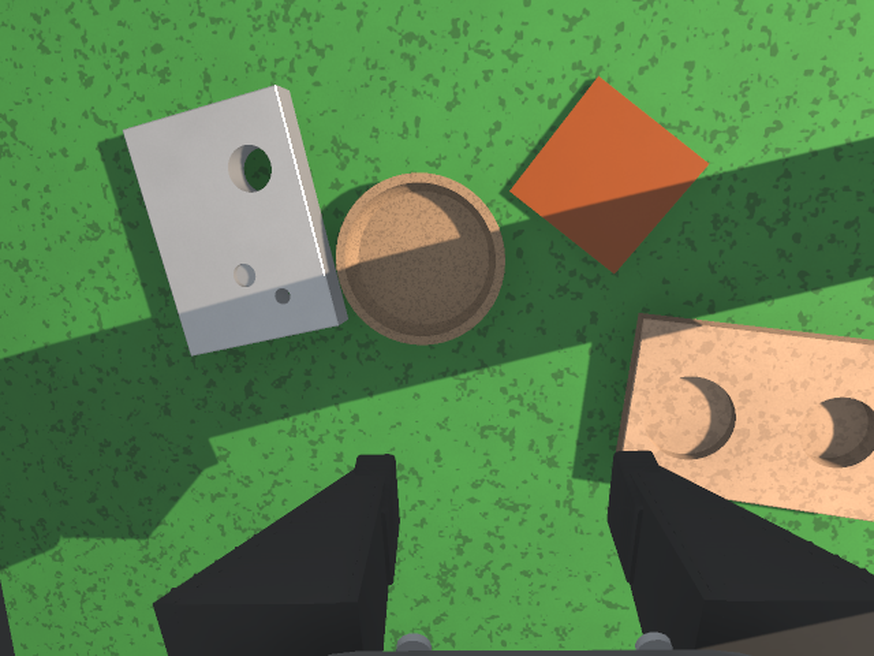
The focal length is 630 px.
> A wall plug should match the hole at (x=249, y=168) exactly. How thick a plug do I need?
Roughly 1.8 cm.
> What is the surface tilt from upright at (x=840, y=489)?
Roughly 90°.
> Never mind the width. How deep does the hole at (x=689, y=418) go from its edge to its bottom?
Roughly 0.6 cm.
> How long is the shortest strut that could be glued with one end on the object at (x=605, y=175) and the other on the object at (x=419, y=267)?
Roughly 1.1 cm.
